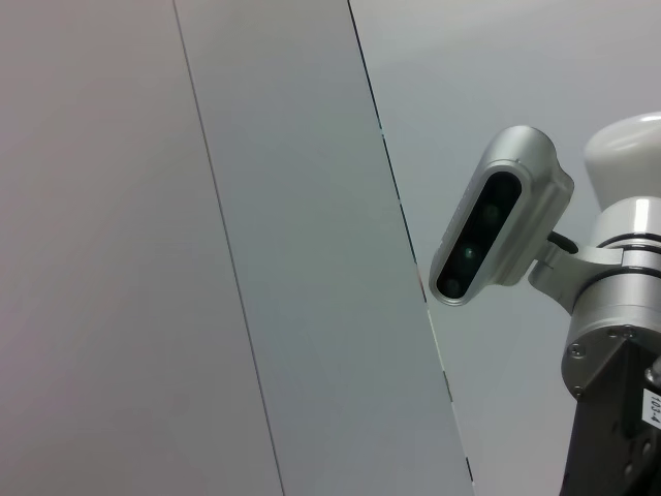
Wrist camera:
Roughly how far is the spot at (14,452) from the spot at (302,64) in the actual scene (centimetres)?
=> about 53.4 cm
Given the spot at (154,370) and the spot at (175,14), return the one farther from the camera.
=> the spot at (175,14)
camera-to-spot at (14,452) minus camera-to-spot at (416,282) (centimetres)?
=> about -51.4 cm
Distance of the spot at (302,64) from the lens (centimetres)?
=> about 75.0 cm
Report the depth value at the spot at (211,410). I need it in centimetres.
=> about 49.6 cm
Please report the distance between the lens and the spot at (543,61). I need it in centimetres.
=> about 77.3 cm
